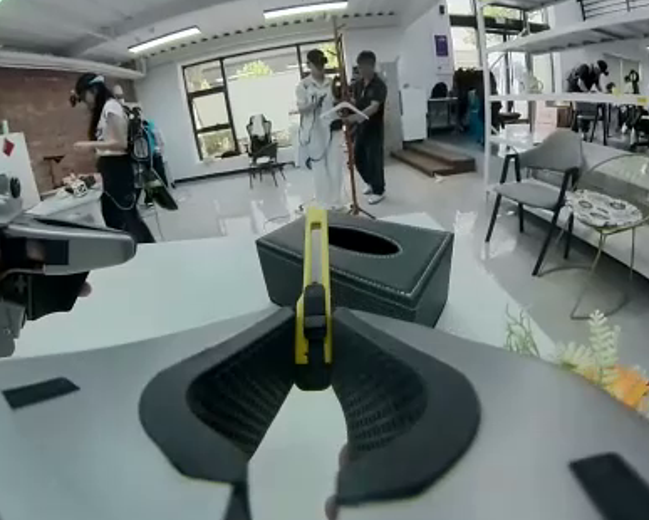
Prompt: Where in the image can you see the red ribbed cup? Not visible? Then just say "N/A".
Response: N/A

